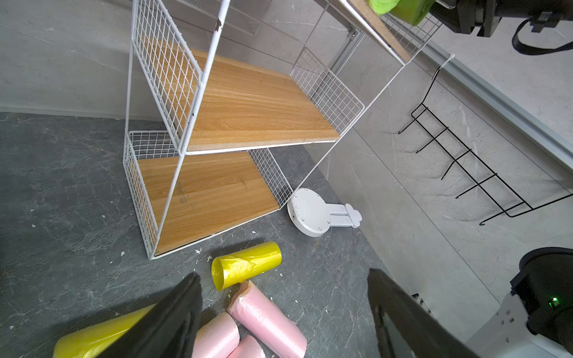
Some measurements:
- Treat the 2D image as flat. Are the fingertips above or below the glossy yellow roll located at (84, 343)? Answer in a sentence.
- The fingertips appear above the glossy yellow roll located at (84, 343) in the 2D image.
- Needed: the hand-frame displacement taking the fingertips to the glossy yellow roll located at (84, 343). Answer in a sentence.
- You'd move 0.217 metres to the left, 0.165 metres down and 0.052 metres forward.
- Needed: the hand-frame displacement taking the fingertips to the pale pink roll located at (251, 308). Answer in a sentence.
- You'd move 0.056 metres to the left, 0.246 metres down and 0.134 metres forward.
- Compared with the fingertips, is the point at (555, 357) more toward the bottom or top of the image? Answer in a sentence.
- The point at (555, 357) is closer to the bottom edge than the fingertips.
